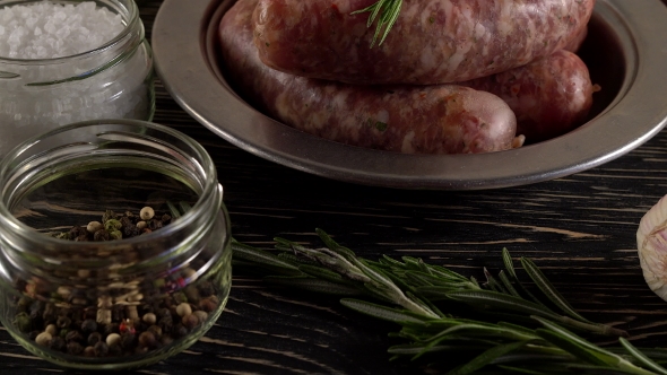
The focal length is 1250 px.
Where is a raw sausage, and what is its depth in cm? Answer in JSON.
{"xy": [544, 94], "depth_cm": 45.4}
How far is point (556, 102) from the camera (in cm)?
45.3
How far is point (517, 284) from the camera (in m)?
0.40
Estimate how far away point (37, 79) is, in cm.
41.9
